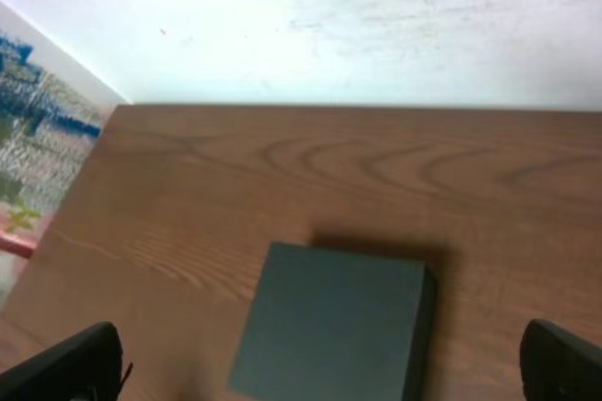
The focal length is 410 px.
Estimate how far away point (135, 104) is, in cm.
100.6
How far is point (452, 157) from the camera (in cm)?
57.1
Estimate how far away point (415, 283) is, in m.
0.431
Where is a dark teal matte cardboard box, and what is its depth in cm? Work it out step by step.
Position in the image: (334, 344)
Opposite edges: (246, 327), (426, 352)
Size in pixels = √((426 − 246)² + (352 − 327)²) = 182 px
Physical size ≈ 21.0 cm
Depth = focal length × physical size ÷ size in pixels = 410 × 21.0 ÷ 182 = 47.3 cm
